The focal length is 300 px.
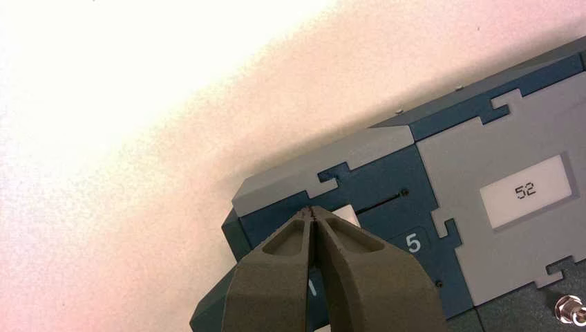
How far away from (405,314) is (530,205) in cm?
14.1

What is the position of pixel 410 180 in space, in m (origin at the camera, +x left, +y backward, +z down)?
(-0.062, -0.157, 0.006)

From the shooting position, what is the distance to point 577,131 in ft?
0.528

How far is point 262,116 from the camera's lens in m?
0.235

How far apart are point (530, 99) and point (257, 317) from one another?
176 millimetres

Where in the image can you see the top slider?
[347, 214]

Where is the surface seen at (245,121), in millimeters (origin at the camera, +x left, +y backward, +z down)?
(36, -234, -37)

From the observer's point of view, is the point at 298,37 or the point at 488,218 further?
the point at 298,37

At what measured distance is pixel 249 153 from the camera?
9.31 inches

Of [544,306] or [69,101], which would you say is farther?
[69,101]

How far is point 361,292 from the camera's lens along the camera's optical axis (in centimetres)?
7.1

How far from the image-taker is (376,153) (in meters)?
0.154

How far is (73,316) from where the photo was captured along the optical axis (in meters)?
0.239

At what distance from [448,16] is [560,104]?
0.388 ft

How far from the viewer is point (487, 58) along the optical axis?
24.2 centimetres

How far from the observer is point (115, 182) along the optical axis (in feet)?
0.761

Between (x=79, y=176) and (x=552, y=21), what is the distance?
39.8 centimetres

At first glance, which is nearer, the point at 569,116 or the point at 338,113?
the point at 569,116

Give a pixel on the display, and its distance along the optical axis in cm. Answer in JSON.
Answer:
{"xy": [526, 191], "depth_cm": 16.2}
